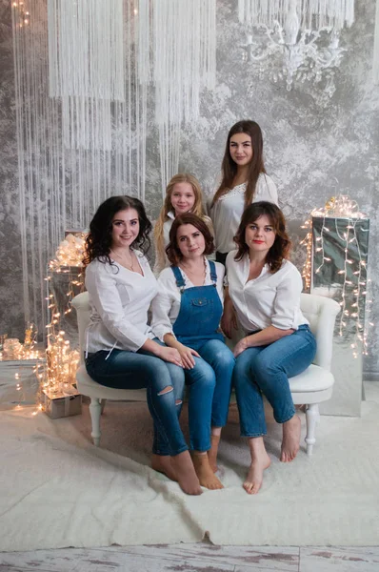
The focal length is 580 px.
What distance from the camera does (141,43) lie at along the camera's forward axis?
292 centimetres

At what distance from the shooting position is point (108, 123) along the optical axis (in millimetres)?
3254

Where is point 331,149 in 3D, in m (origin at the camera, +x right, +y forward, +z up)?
(0.84, 3.45, 0.81)

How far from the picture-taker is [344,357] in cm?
295

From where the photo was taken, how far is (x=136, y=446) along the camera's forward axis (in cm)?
258

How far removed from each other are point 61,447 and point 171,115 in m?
1.87

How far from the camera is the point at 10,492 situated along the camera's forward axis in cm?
214

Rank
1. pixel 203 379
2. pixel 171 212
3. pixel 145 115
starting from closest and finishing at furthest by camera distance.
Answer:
pixel 203 379
pixel 171 212
pixel 145 115

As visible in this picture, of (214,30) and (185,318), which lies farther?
(214,30)

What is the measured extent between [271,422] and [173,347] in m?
0.82

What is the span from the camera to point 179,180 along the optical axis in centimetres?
268

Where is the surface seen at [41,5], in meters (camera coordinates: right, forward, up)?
(-0.84, 3.32, 1.59)

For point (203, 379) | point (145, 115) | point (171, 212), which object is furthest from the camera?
point (145, 115)

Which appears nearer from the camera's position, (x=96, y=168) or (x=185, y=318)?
(x=185, y=318)

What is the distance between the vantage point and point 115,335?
230cm

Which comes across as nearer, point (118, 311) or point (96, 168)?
point (118, 311)

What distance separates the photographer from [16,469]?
233 centimetres

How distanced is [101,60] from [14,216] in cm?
126

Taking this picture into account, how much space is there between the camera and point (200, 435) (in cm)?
221

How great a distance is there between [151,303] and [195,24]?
1.43m

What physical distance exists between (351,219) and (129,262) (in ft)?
3.85

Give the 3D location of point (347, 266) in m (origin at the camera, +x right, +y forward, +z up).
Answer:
(0.78, 2.90, 0.10)

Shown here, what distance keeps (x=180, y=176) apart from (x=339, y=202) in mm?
902
